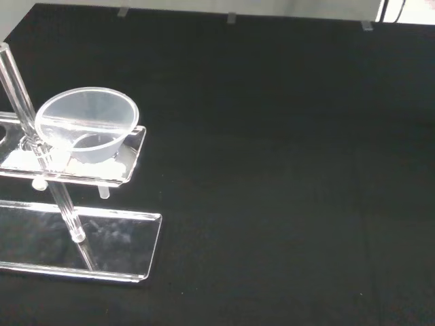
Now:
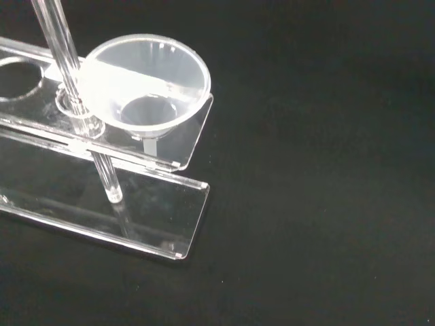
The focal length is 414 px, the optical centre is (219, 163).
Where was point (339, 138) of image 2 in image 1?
[267, 162]
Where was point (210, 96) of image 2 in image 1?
[143, 127]
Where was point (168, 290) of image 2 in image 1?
[134, 307]
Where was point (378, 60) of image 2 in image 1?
[291, 99]
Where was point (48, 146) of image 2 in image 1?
[16, 205]
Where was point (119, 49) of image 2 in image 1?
[65, 101]
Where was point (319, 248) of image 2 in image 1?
[261, 251]
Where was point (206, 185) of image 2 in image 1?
[159, 215]
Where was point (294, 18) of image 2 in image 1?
[219, 77]
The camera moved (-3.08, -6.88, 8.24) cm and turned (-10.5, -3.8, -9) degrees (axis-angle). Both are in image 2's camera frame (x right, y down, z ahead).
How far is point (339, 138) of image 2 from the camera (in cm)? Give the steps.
Match in image 1: (267, 162)
Lens distortion: small
Without the rotation = (267, 162) rotated by (10.5, 3.8, 9) degrees = (302, 95)
Shift in y = 95 - 138 = -43 px
Pixels from centre = 95 - 163 = -68 px
Depth = (focal length · move down - pixels from centre · move ahead) / shift = (414 · (-6.88) - (-68) · 8.24) / (-43) = (-2848.32 - (-560.32)) / (-43) = -2288 / (-43) = 53.2 cm
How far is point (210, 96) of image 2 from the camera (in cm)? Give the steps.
Match in image 1: (143, 127)
Lens distortion: small
Without the rotation = (143, 127) rotated by (10.5, 3.8, 9) degrees = (182, 40)
Shift in y = 40 - 96 = -56 px
Pixels from centre = 40 - 163 = -123 px
Depth = (focal length · move down - pixels from centre · move ahead) / shift = (414 · (-6.88) - (-123) · 8.24) / (-56) = (-2848.32 - (-1013.52)) / (-56) = -1834.8 / (-56) = 32.8 cm
